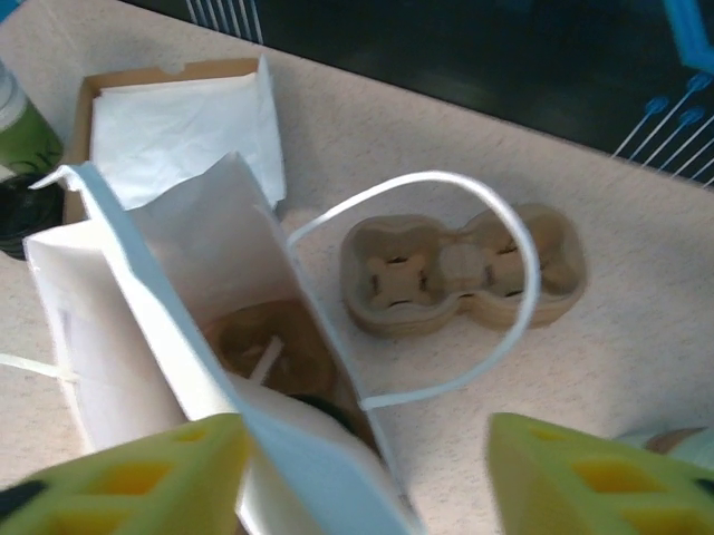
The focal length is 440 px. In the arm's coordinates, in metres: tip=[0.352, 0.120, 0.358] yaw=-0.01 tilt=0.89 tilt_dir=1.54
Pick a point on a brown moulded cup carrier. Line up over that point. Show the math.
Brown moulded cup carrier: pixel (413, 273)
Where the gripper would land: (356, 464)
Error right in the picture ≈ 0.056 m
Error up in the picture ≈ 0.171 m
Picture right, in the arm's axes = (cos(yaw), sin(yaw)) = (cos(-0.01), sin(-0.01)) = (1.000, -0.010)
Picture up, in the arm's axes = (-sin(yaw), cos(yaw)) = (0.010, 1.000)
Move = error right * picture right + error up * picture up = 0.056 * (1.000, -0.010) + 0.171 * (0.010, 1.000) = (0.058, 0.170) m
Goal = tip + move = (0.352, 0.120) + (0.058, 0.170) = (0.410, 0.290) m
Length of the move = sqrt(0.058^2 + 0.170^2) = 0.180 m
Lined up to begin with (within 0.02 m)? 0.180 >= 0.02, so no
